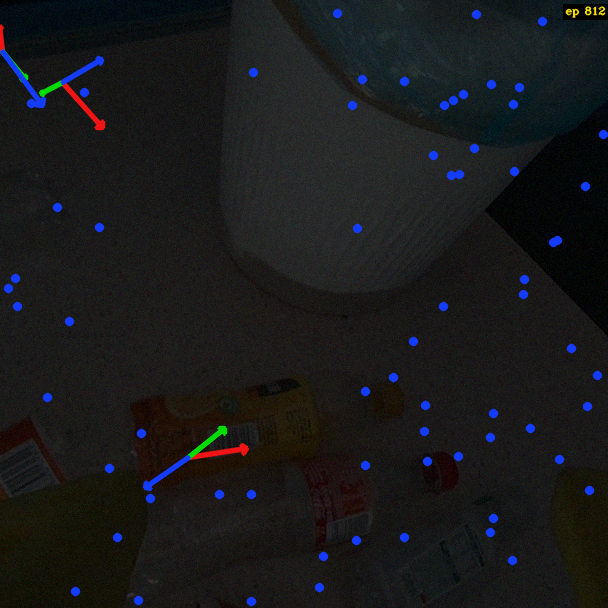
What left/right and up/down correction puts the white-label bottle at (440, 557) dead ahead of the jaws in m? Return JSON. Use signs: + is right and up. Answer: {"right_m": 0.064, "up_m": -0.219}
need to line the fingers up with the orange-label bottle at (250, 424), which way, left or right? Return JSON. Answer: {"answer": "left"}
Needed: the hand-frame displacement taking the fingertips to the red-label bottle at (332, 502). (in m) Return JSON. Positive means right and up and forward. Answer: {"right_m": -0.007, "up_m": -0.185, "forward_m": 0.167}
